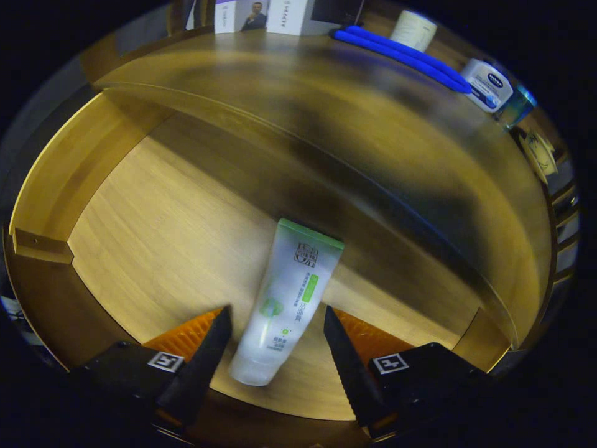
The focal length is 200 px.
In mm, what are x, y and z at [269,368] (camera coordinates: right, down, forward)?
(-18, 115, 107)

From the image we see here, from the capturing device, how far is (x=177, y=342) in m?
0.074

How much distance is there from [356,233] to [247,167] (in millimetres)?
106

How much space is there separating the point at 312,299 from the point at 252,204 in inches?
3.54

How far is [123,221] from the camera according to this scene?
0.449 ft

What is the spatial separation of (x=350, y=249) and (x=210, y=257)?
105mm

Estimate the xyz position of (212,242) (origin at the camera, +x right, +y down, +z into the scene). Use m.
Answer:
(-0.064, 0.015, 0.142)

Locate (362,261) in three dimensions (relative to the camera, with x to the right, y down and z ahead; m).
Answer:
(0.049, 0.032, 0.149)

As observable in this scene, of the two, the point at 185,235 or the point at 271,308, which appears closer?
the point at 271,308

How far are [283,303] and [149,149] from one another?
0.691 feet

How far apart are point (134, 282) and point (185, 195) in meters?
0.100

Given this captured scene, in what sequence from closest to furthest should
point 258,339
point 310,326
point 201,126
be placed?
point 258,339 → point 310,326 → point 201,126

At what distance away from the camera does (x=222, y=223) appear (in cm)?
14.6

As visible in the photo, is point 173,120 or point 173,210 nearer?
point 173,210

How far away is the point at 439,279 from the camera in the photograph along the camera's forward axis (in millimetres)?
152

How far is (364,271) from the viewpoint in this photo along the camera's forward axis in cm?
14.7

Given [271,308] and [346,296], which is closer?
[271,308]

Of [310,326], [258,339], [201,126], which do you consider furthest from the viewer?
[201,126]

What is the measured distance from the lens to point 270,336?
0.112m

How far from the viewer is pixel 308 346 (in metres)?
0.131

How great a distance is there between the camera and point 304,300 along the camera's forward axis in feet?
0.393

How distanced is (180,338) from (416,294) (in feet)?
0.596

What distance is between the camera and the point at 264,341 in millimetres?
111
